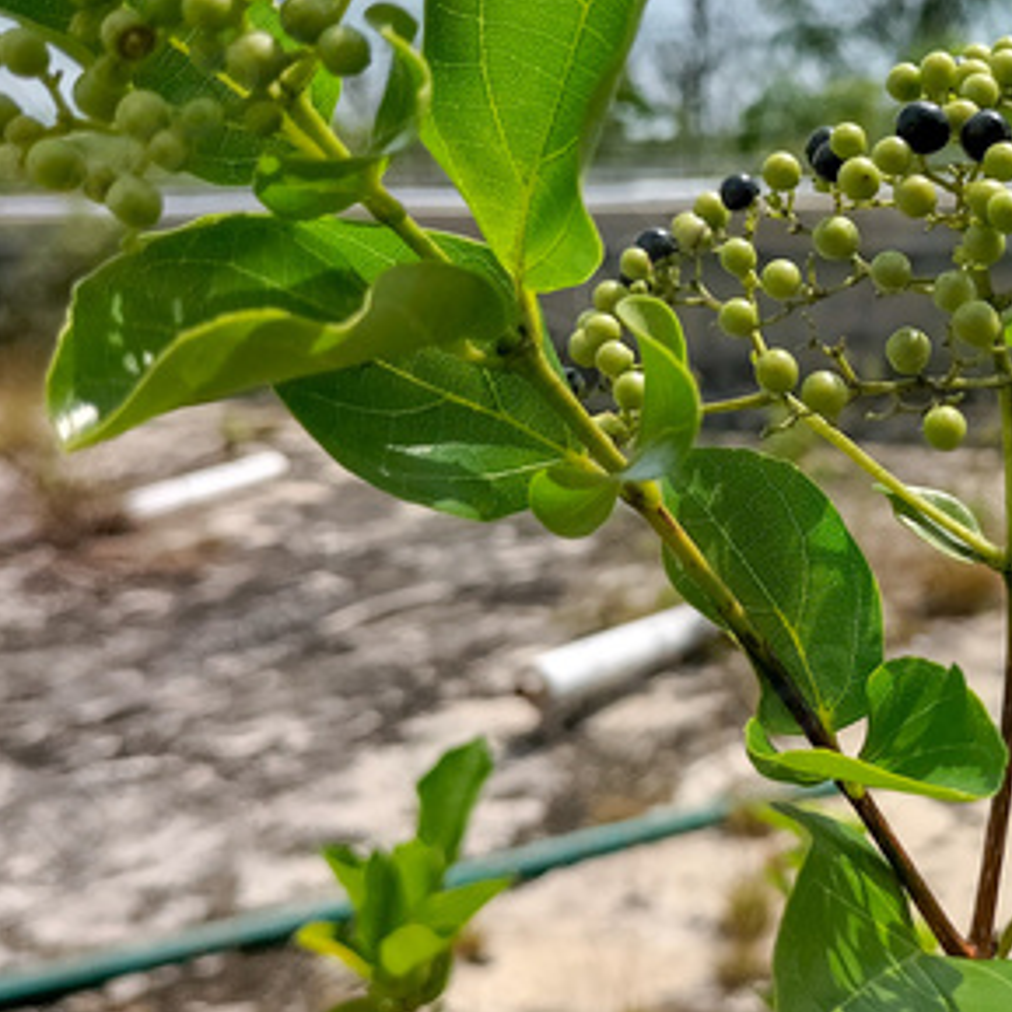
The vector from the plant stem at <793, 705> to pixel <267, 264> has a length of 10 centimeters.
The vector from pixel <197, 243> to pixel <887, 887> has a length of 13 centimeters.
The scene depth at the plant stem at <793, 705> is 34 centimeters.
The distance between the lens and pixel <267, 264> is 31 centimeters.
Along the camera's viewing axis, pixel <337, 393> is 33 centimeters out.
Along the camera's viewing axis, pixel <887, 887> is 34 centimeters out.
